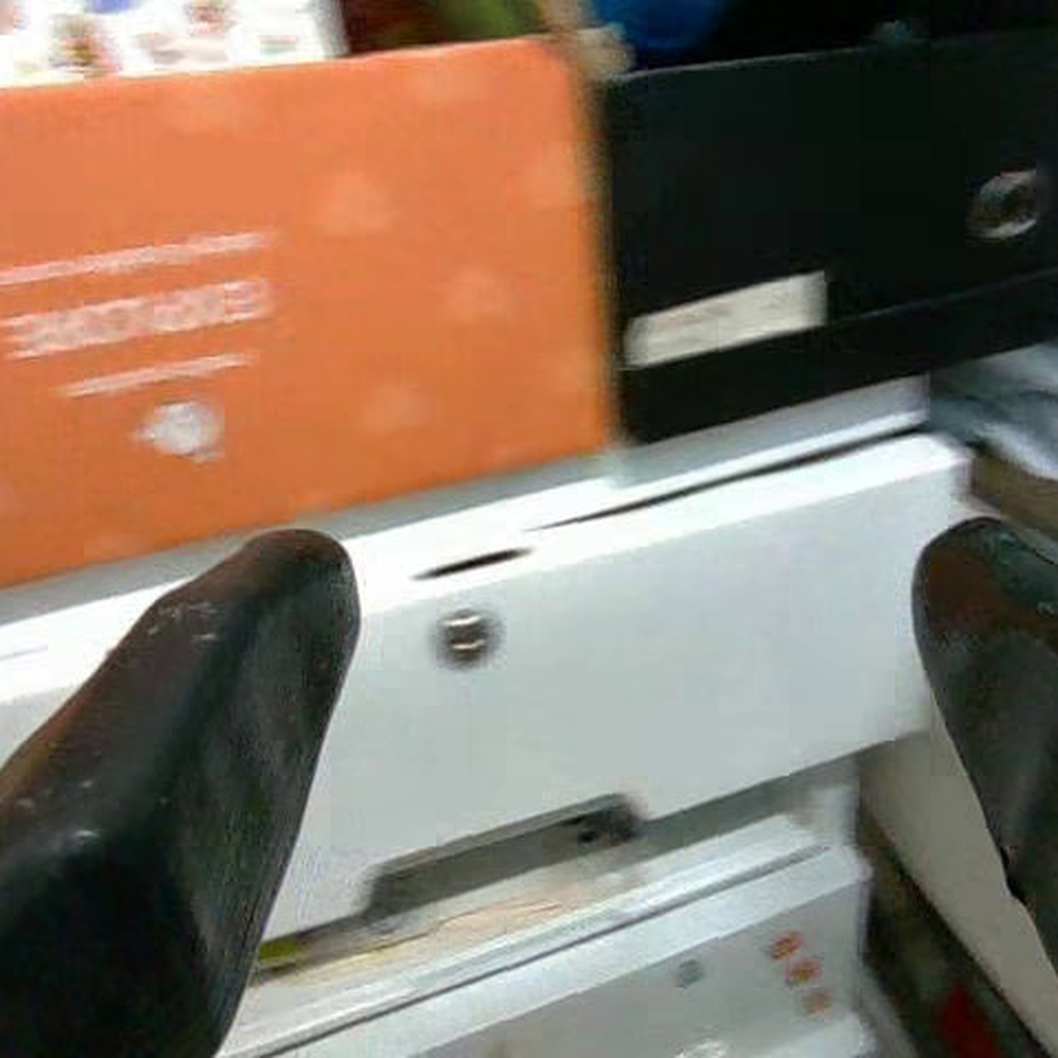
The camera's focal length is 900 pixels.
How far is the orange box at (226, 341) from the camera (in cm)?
26.5
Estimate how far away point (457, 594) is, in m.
0.316
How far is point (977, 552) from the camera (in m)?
0.090
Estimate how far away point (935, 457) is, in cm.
36.2
